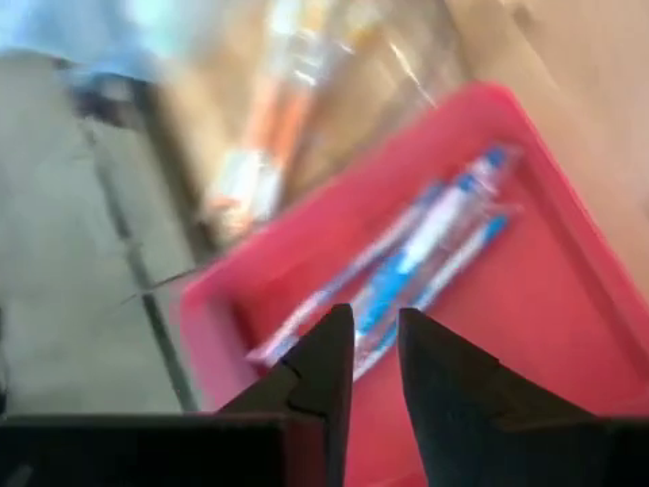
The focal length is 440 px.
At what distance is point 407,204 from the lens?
28.5 cm

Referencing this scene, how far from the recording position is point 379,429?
0.978 feet

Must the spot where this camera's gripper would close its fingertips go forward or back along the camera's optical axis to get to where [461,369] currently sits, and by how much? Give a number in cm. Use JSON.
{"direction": "back", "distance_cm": 3.8}

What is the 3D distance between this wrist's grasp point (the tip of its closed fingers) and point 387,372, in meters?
0.20

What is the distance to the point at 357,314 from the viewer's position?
11.27 inches

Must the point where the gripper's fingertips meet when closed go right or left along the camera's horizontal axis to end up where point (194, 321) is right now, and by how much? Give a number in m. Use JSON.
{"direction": "left", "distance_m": 0.105}

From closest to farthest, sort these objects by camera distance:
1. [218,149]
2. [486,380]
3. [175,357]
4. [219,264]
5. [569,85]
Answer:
[486,380]
[569,85]
[219,264]
[218,149]
[175,357]

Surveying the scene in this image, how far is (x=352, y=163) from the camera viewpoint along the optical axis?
0.31 m

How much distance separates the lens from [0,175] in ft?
7.32

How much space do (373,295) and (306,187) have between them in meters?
0.10

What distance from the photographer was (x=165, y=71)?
409 millimetres

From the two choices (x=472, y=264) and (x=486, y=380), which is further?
(x=472, y=264)

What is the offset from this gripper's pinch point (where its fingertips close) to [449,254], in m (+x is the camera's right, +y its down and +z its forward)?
(0.063, -0.013, 0.156)

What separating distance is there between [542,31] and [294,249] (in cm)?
20.7

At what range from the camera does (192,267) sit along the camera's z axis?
0.36m

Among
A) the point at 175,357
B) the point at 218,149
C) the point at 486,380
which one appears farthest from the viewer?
the point at 175,357

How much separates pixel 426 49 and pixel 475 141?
7.6 centimetres

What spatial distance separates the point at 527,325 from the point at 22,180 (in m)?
2.48

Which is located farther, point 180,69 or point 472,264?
point 180,69

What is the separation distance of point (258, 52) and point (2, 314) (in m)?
2.52

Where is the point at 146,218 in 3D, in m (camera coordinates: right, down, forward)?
(-0.142, -0.020, 0.353)

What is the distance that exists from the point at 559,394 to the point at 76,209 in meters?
2.08

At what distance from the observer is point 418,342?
85 mm

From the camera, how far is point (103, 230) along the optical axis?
5.989 feet

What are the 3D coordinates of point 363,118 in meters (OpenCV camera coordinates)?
(0.027, -0.087, 0.307)

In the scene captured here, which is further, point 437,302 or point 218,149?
point 218,149

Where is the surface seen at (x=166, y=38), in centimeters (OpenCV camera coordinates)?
(-13.7, -17.9, 38.5)
